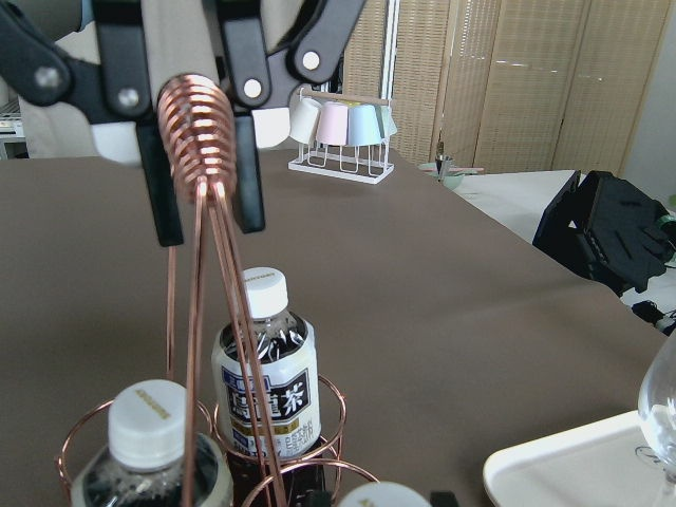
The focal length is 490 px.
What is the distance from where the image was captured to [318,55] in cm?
14.2

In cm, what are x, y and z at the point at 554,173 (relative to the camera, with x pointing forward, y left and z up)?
(159.1, -69.9, 25.5)

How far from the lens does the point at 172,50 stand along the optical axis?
13.3cm

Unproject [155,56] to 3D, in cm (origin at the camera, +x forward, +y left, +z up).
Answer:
(13.1, 4.9, 5.3)

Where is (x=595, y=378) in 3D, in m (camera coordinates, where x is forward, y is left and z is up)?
(0.535, -0.281, -0.139)

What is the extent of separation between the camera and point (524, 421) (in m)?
0.475

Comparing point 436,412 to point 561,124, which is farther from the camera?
point 561,124

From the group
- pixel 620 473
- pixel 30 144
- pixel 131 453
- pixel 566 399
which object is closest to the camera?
pixel 131 453

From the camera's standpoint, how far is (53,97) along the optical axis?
0.123 metres

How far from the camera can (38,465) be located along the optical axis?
40.7 centimetres

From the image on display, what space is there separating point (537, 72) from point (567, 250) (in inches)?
63.06

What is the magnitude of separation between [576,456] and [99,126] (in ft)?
1.533

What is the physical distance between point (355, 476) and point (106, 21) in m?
0.389

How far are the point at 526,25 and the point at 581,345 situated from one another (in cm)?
184.0

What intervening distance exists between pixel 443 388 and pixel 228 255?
17.22 inches

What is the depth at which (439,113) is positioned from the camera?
6.069 feet

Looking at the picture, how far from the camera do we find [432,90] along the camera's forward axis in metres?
1.821

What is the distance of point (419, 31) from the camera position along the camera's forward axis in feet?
5.698

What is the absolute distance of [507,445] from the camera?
44.9 centimetres

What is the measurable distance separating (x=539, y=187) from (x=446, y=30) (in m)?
0.685

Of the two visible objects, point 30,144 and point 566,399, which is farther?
point 30,144

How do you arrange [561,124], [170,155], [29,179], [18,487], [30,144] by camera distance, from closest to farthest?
[170,155], [18,487], [29,179], [30,144], [561,124]

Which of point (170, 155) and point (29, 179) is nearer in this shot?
point (170, 155)
